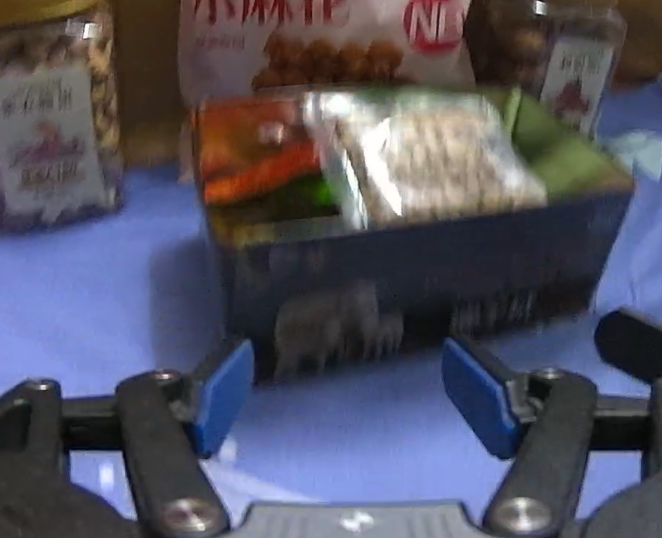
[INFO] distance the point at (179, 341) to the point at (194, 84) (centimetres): 18
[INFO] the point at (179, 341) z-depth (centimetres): 26
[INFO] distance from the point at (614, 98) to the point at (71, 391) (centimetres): 54
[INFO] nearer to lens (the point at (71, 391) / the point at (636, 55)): point at (71, 391)
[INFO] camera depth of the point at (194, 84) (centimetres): 35
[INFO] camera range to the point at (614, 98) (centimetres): 51
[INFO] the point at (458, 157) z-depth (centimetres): 25
